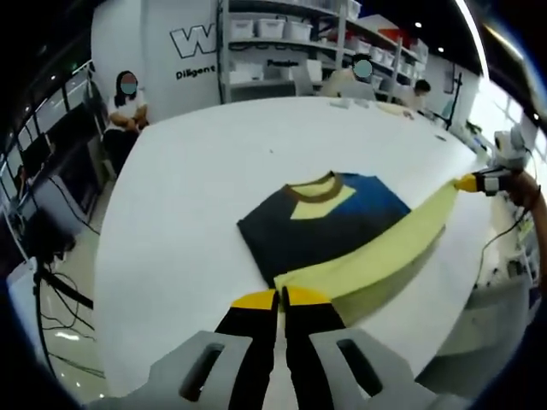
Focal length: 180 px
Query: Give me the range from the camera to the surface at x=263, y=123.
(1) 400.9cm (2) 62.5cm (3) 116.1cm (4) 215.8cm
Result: (2) 62.5cm
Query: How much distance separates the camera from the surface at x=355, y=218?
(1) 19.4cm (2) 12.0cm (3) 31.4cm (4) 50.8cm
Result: (3) 31.4cm
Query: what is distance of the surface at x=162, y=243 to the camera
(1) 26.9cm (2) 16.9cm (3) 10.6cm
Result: (1) 26.9cm
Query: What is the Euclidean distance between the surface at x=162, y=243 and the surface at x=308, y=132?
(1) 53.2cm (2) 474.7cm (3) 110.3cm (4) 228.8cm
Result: (1) 53.2cm
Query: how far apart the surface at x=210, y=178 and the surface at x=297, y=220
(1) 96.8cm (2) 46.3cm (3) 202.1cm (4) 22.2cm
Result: (4) 22.2cm
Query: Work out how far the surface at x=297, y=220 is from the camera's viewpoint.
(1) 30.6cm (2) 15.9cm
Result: (1) 30.6cm
